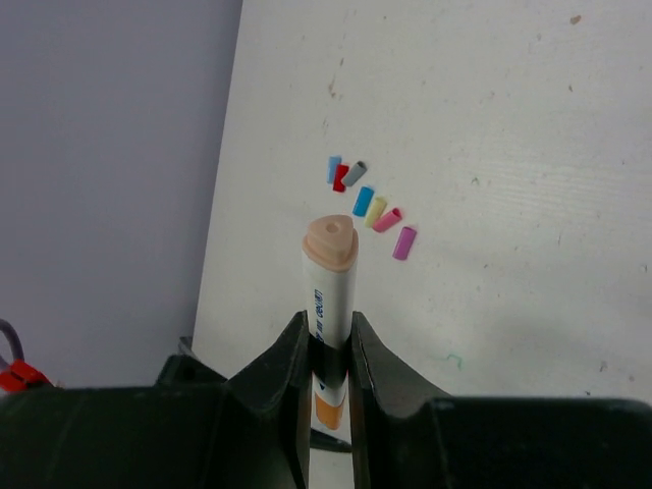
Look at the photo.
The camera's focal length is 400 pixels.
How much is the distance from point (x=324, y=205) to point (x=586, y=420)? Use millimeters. Approximately 446 millimeters.
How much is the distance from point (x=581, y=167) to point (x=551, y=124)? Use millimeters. Approximately 39 millimeters.
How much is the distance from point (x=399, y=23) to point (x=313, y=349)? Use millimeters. Approximately 381 millimeters.
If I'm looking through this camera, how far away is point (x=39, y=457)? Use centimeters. Approximately 3.0 centimeters.
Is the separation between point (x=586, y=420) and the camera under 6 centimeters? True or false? True.
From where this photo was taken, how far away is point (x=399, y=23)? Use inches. Approximately 15.6 inches.
